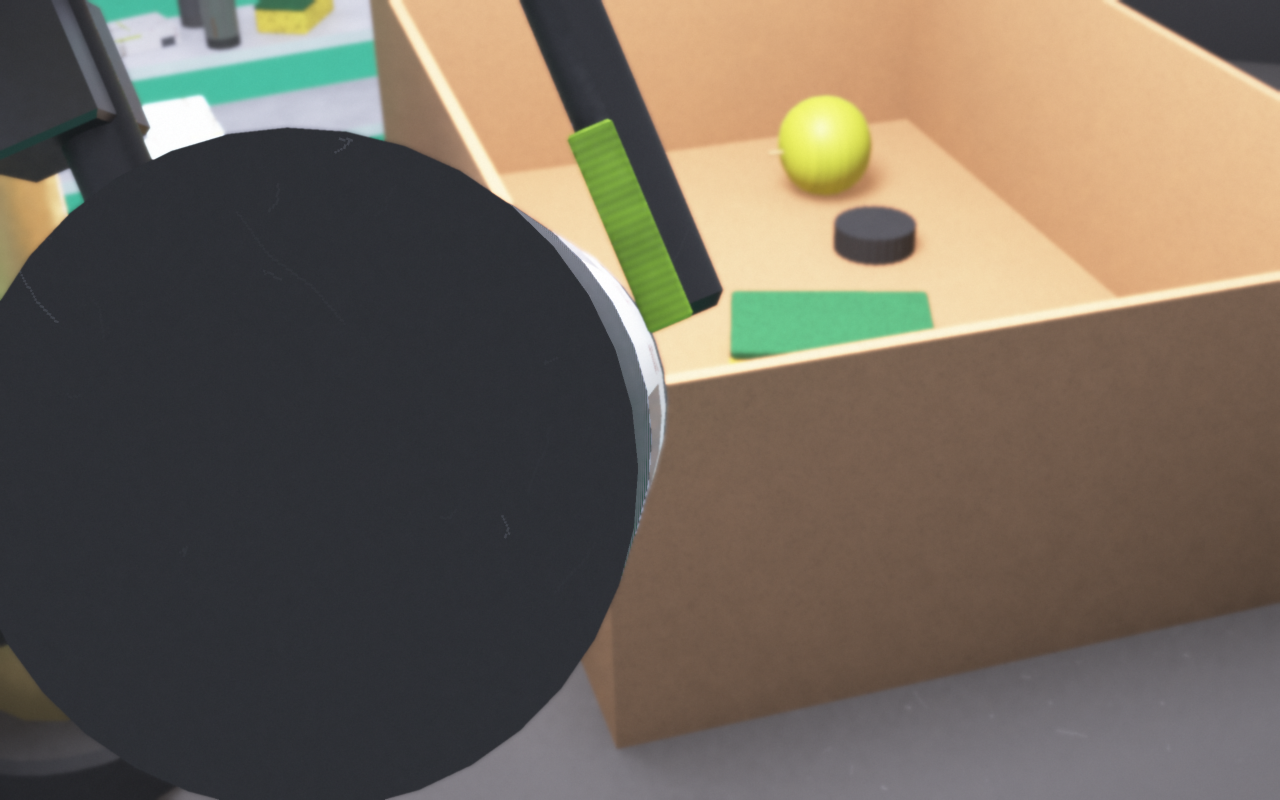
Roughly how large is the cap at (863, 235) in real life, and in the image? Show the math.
Actual span ≈ 5.1 cm
Edge pixels: (833, 235), (915, 235)
Apparent span = 915 − 833 = 82 px
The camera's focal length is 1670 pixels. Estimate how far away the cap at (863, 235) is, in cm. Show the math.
Depth = focal length × actual span ÷ apparent span = 1670 × 5.1 ÷ 82 = 103.9 cm
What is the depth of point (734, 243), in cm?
108.9
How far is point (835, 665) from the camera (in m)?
0.70
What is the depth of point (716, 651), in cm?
67.7
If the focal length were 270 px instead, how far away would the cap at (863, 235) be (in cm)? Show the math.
Depth = focal length × actual span ÷ apparent span = 270 × 5.1 ÷ 82 = 16.8 cm
